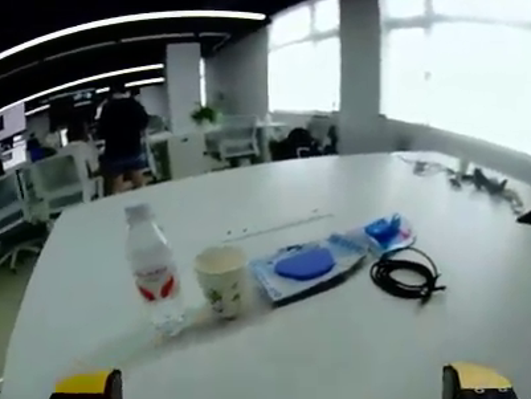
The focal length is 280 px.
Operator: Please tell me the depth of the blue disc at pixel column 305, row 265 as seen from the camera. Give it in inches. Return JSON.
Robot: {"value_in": 17.6}
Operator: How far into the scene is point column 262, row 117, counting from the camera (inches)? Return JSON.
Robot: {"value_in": 150.2}
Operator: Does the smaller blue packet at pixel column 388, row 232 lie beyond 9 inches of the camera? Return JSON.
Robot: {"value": true}
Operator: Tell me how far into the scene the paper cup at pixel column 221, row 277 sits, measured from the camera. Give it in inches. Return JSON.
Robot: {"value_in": 12.6}
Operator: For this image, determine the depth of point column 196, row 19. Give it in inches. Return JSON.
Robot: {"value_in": 168.5}
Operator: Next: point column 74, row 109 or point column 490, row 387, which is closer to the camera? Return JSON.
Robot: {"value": "point column 490, row 387"}
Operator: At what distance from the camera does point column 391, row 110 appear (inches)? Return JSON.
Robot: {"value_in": 106.3}
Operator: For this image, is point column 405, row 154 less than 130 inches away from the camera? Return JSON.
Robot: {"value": true}
